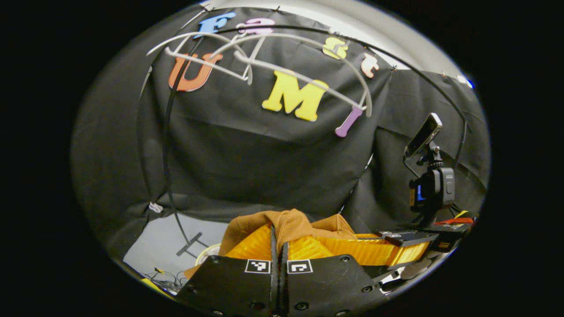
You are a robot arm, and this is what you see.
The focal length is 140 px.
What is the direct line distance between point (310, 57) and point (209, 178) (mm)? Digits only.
997

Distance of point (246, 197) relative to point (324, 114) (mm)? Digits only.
774

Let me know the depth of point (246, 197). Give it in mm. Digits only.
925

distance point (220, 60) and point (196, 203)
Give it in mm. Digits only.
1075

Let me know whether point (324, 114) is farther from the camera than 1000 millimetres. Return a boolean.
False

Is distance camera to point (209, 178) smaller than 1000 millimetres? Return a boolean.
True

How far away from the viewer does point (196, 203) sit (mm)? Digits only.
891

